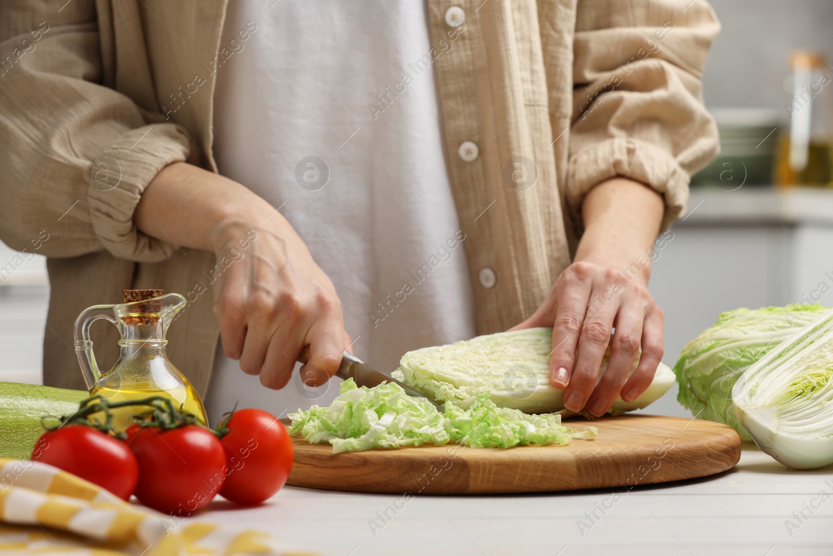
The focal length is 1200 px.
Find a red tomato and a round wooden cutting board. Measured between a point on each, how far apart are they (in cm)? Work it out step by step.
Red tomato: pixel (90, 458), depth ≈ 68.0 cm
Round wooden cutting board: pixel (530, 465), depth ≈ 76.4 cm
Gap across the image ≈ 25.8 cm
Depth gap = 76.4 - 68.0 = 8.4 cm
Straight-line distance = √(gap across the image² + depth gap²) = √(25.8² + 8.4²) = 27.1 cm
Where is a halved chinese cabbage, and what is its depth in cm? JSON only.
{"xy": [506, 372], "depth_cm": 93.2}
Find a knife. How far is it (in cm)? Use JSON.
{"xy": [366, 374], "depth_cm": 90.9}
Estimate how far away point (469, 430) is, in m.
0.814
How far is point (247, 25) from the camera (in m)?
1.034
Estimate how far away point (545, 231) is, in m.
1.107
